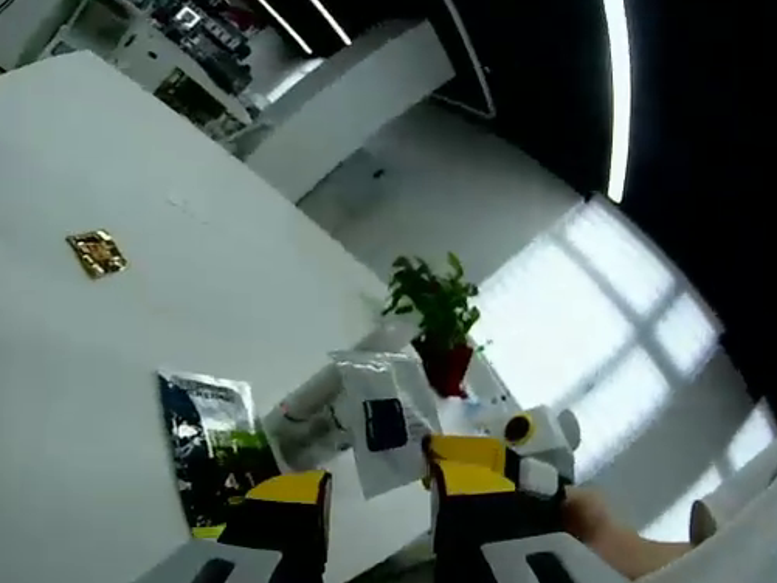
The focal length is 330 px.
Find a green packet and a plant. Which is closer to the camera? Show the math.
Green packet: pixel (219, 447), depth ≈ 25.6 cm
Plant: pixel (439, 298), depth ≈ 105.7 cm
Depths: 25.6 < 105.7
Closer to the camera: green packet
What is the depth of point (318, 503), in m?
0.081
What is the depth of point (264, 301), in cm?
53.1
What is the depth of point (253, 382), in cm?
36.9
